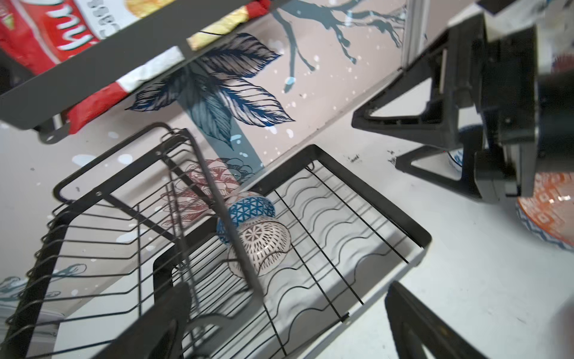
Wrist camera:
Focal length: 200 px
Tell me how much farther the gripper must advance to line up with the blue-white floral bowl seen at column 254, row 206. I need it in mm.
244 mm
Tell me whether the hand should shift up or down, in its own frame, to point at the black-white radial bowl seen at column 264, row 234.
down
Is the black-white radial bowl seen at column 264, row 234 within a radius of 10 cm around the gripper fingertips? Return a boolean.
false
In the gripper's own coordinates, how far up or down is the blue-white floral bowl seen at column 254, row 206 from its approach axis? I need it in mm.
down 124 mm
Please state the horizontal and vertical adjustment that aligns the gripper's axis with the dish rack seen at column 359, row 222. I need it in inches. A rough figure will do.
right 5 in; down 6 in
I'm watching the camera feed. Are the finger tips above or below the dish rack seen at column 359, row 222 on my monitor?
below
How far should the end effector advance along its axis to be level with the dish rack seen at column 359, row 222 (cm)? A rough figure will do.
23 cm
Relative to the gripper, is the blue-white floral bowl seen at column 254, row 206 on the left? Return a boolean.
true
